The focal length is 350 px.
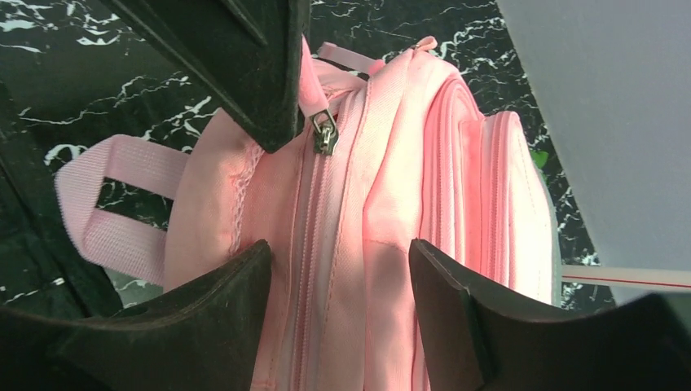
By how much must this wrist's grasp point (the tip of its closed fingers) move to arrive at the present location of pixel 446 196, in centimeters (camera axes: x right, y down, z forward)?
(5.1, -1.9, 0.3)

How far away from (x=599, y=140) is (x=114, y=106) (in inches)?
27.72

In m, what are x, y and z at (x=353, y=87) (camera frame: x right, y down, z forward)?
(0.003, -0.049, 0.155)

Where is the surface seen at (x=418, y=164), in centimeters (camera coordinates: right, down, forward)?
(3.2, -1.5, 15.6)

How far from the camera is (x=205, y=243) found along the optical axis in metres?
0.136

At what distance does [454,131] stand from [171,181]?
0.135 meters

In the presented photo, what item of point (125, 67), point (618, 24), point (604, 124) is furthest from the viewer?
point (604, 124)

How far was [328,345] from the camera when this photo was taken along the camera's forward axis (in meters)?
0.126

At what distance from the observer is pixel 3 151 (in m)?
0.306

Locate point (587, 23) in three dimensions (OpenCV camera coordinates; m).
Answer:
(0.372, -0.272, 0.539)

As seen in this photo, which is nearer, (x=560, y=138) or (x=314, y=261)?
(x=314, y=261)

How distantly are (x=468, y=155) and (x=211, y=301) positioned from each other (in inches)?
5.38

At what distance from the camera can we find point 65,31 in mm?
335

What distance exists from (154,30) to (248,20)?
25 mm

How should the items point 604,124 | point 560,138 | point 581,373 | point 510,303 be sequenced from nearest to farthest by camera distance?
point 581,373
point 510,303
point 604,124
point 560,138

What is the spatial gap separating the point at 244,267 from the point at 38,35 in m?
0.379

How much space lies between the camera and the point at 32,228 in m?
0.309

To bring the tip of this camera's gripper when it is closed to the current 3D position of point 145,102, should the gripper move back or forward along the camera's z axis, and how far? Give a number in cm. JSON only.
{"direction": "forward", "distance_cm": 21.0}

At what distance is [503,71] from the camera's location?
0.614 m

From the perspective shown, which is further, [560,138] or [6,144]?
[560,138]

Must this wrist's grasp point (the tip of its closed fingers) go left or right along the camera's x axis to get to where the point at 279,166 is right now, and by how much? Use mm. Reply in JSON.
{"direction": "left", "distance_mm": 19}

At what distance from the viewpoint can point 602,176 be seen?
2.015 feet

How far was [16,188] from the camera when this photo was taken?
30.7 cm

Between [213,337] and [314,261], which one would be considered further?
[314,261]

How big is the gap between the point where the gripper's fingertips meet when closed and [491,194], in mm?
78

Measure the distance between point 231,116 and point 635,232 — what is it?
74.1 centimetres

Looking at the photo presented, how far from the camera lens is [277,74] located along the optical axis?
110 mm
